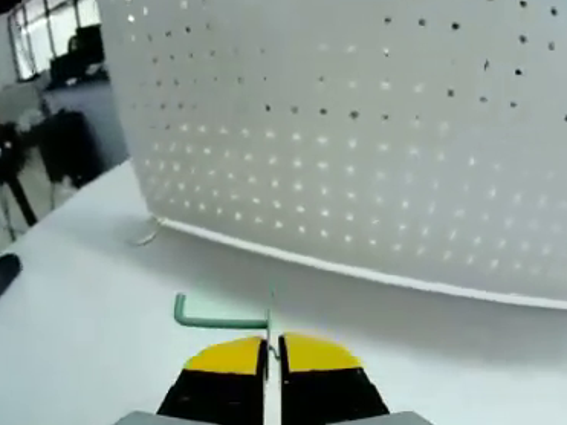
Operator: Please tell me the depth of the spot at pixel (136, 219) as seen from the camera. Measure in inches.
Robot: 18.2
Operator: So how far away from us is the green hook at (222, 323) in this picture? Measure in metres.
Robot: 0.303
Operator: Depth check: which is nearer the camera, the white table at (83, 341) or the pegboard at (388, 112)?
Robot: pegboard
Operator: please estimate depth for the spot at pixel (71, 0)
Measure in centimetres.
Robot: 343.9
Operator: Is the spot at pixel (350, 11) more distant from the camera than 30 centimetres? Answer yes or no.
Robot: no
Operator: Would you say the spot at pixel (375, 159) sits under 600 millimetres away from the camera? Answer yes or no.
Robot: yes
